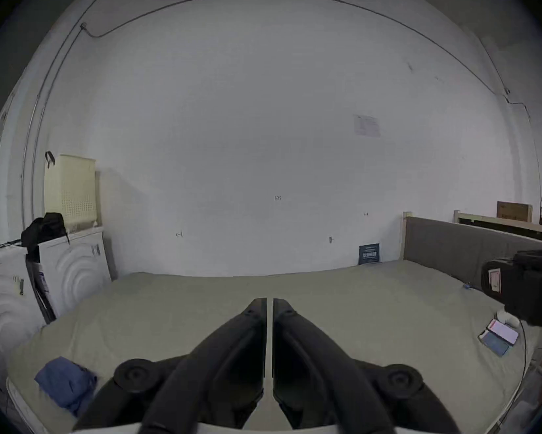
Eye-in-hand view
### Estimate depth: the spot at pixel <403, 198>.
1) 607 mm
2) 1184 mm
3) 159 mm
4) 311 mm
2) 1184 mm

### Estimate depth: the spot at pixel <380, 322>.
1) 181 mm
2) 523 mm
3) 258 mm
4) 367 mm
2) 523 mm

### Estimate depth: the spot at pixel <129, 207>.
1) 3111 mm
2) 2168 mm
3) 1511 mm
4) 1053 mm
4) 1053 mm

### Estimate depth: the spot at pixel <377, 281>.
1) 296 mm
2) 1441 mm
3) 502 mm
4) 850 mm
4) 850 mm

